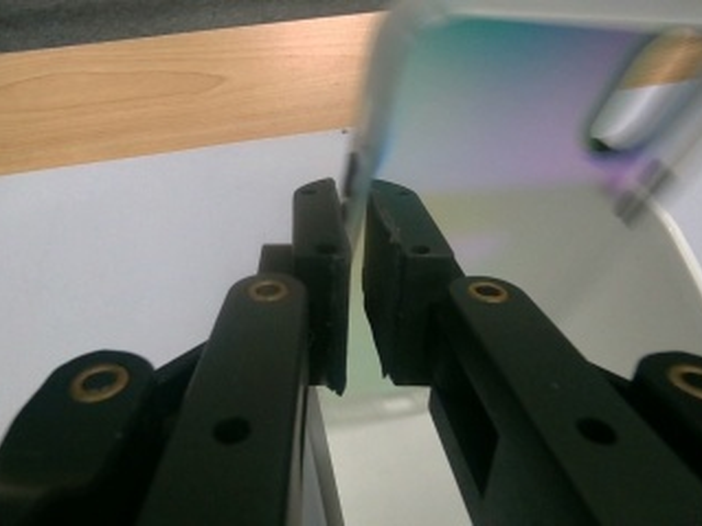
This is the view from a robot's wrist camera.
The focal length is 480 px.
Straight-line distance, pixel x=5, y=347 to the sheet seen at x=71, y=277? Roughly 1.4 inches.
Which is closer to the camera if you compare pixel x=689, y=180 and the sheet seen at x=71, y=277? The sheet seen at x=71, y=277.
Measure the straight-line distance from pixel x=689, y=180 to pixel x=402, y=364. Roughly 9.3 inches.
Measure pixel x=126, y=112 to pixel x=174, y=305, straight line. Roughly 4.9 inches.
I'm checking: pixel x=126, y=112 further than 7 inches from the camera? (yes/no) Yes.
